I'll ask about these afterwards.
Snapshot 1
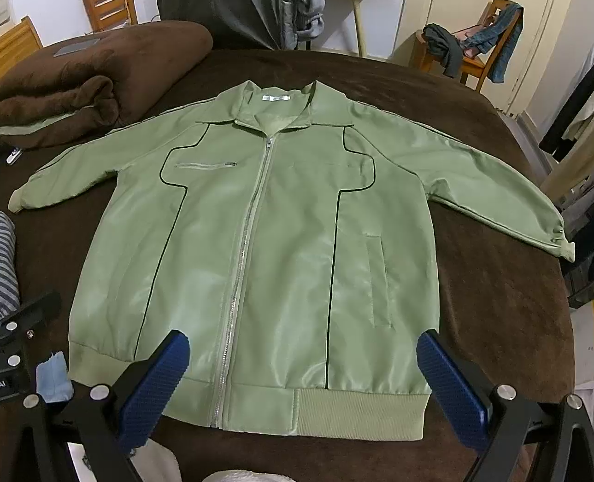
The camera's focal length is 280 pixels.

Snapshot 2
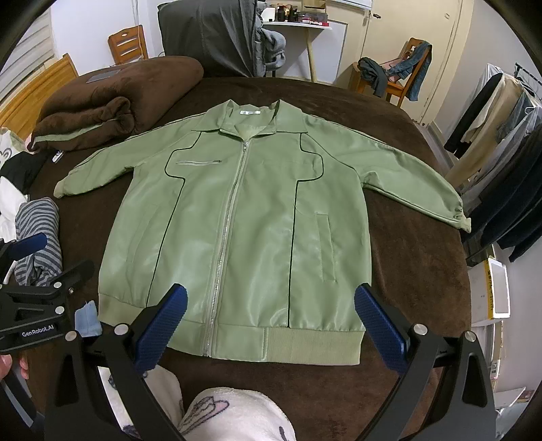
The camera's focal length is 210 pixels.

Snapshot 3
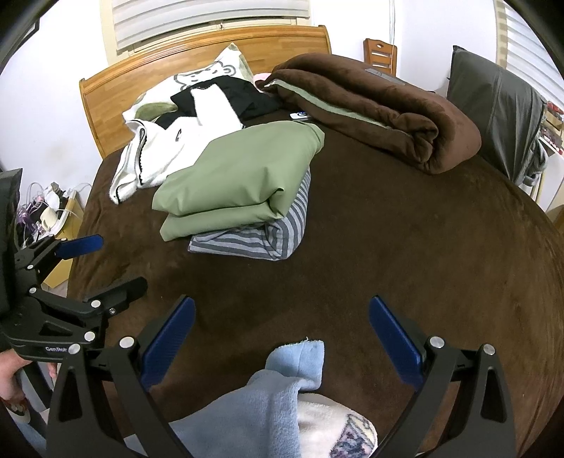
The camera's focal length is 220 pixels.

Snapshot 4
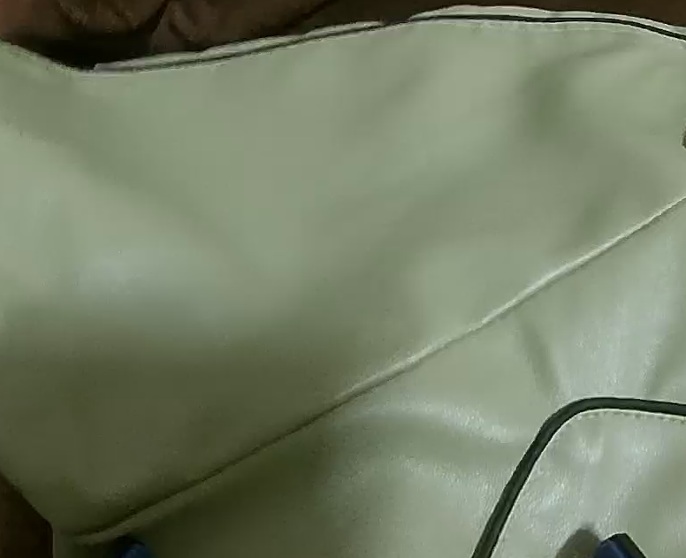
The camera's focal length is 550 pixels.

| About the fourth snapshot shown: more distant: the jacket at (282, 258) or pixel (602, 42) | pixel (602, 42) |
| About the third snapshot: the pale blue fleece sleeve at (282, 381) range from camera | 0.173 metres |
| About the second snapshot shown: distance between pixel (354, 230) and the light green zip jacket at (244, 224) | 0.191 metres |
